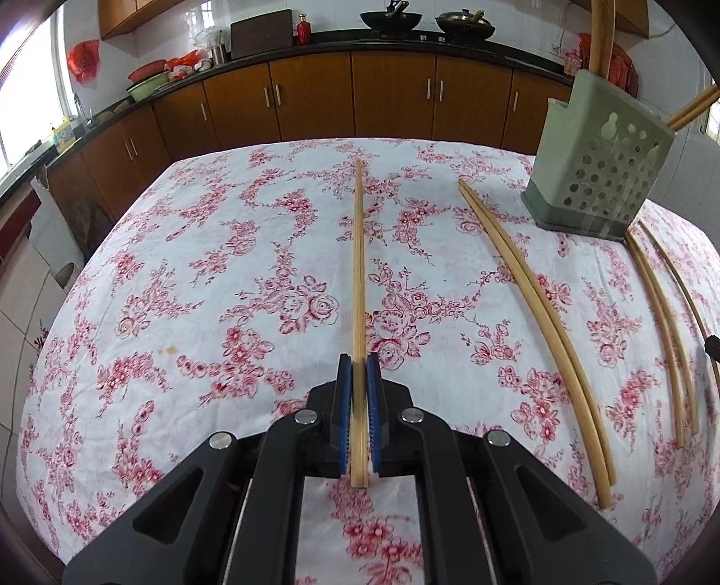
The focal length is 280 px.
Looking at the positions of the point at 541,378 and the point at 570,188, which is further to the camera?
the point at 570,188

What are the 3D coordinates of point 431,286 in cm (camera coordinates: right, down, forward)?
(4.1, -0.3, 15.5)

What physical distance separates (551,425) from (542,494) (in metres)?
0.078

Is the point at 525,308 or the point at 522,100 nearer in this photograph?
the point at 525,308

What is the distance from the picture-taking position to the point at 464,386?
0.386ft

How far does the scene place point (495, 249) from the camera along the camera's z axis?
0.567 feet

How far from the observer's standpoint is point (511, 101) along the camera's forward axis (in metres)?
0.916

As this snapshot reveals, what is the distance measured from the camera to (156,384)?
117 millimetres

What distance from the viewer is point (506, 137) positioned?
3.533 feet

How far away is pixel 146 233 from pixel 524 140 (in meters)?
1.519

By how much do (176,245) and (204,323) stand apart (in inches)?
3.61

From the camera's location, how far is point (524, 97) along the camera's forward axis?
0.880 metres

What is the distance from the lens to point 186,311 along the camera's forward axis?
14.7 centimetres

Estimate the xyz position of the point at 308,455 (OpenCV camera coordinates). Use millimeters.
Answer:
(-14, 43, 64)

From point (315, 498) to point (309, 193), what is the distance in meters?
0.212

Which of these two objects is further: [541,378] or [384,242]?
[384,242]

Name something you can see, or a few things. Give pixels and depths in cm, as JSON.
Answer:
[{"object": "red-rose floral cloth", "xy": [225, 252], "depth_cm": 17.8}]

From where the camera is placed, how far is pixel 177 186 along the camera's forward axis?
0.259 meters
